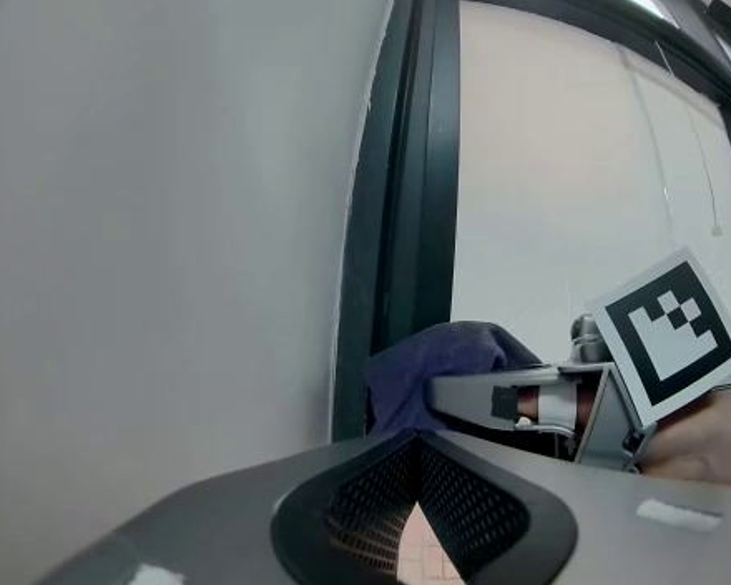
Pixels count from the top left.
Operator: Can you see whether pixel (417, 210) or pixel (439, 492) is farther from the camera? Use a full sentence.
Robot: Comparing pixel (439, 492) and pixel (417, 210), the more distant object is pixel (417, 210).
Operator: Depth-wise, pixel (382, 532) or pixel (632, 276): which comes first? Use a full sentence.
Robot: Out of pixel (382, 532) and pixel (632, 276), closest to the camera is pixel (382, 532).
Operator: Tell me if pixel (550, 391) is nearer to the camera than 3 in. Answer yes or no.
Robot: No
